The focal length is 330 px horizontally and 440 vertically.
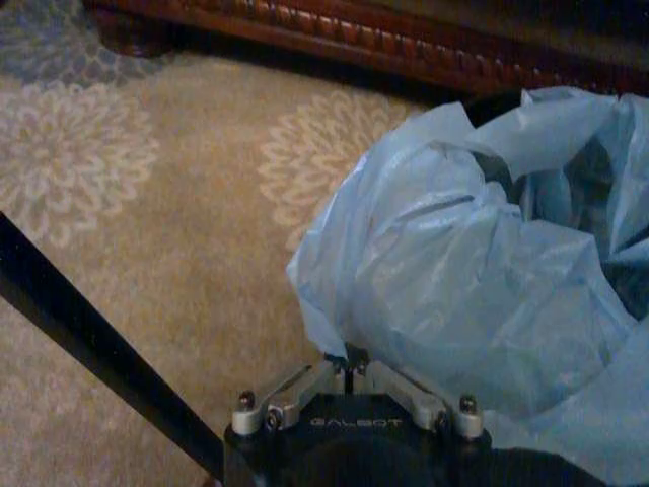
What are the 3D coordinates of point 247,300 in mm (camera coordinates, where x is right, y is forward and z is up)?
(-109, 437, -53)

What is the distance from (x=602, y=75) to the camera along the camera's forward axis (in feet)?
2.138

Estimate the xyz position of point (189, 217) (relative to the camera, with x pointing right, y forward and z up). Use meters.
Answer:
(-0.212, 0.494, 0.033)

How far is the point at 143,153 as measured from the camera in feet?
1.811

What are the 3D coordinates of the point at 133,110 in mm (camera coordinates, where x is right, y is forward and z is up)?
(-365, 608, 191)

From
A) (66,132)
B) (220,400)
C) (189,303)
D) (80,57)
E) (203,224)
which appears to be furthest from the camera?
(80,57)

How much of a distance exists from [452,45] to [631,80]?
1.200 feet

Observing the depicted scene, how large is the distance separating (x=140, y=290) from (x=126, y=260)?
4.6 cm

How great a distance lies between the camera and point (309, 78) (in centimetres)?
75.6

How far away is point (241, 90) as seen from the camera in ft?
2.276

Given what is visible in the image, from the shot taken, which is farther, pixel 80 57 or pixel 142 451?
pixel 80 57

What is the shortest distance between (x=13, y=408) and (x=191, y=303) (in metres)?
0.178

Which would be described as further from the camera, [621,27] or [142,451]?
[621,27]

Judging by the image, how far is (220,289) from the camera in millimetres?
439

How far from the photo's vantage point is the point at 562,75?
0.653 metres

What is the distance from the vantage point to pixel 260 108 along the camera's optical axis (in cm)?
67.1

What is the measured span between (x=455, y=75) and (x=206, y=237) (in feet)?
1.738

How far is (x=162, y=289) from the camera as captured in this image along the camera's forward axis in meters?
0.425

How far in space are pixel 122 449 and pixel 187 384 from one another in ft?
0.240

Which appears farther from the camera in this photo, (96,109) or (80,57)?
(80,57)

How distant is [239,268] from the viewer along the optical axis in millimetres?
462

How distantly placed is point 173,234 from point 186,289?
7.9cm

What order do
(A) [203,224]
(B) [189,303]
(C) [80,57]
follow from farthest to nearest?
(C) [80,57] → (A) [203,224] → (B) [189,303]
